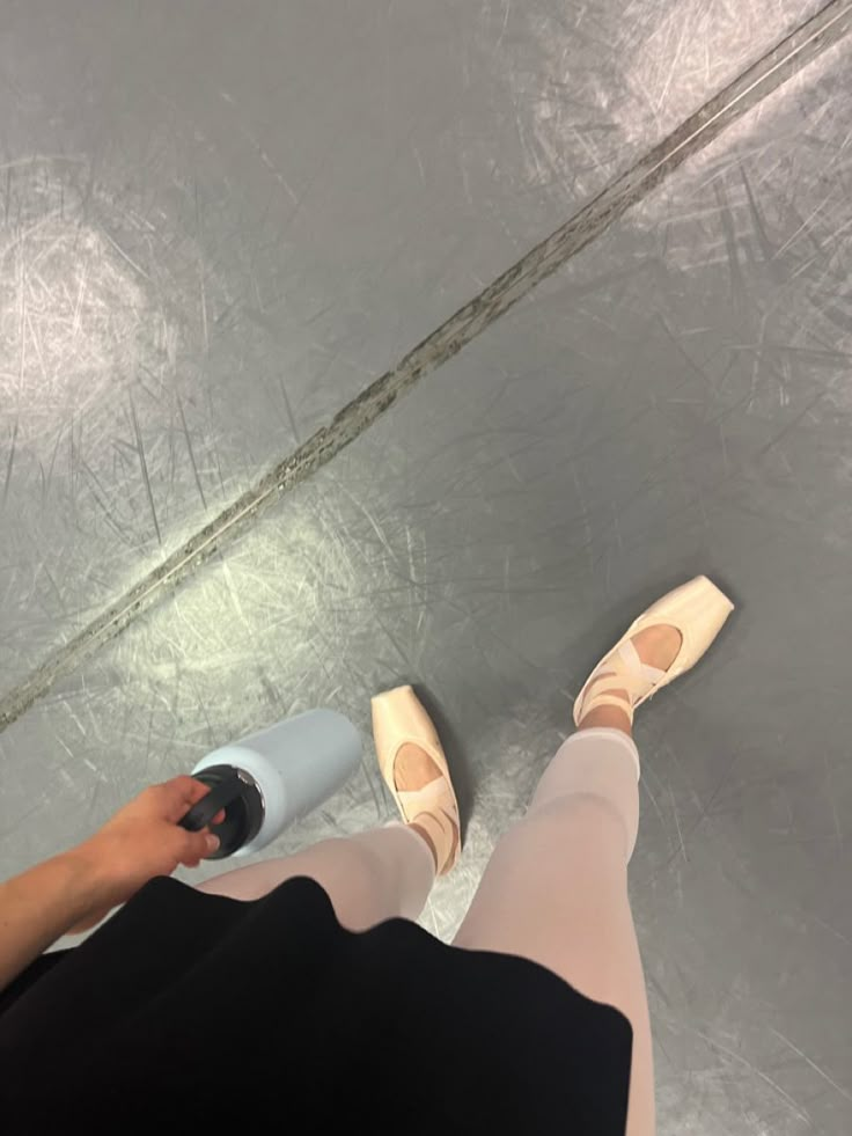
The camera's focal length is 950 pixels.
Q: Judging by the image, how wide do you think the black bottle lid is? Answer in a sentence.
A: From the image, the width of the black bottle lid is estimated at 7.4 centimeters.
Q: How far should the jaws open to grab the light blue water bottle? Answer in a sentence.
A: The estimated width of the light blue water bottle is 9.2 centimeters.
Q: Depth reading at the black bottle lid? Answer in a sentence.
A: From the look of it, the black bottle lid is 85.9 centimeters from the camera.
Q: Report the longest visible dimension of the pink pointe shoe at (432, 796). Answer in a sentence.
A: The overall length of the pink pointe shoe at (432, 796) works out to 20.1 centimeters.
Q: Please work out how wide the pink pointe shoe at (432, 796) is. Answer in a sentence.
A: The real-world width of the pink pointe shoe at (432, 796) is close to 7.0 centimeters.
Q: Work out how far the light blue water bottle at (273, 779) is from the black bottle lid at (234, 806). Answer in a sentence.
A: The actual distance between the light blue water bottle at (273, 779) and the black bottle lid at (234, 806) is close to 6.1 centimeters.
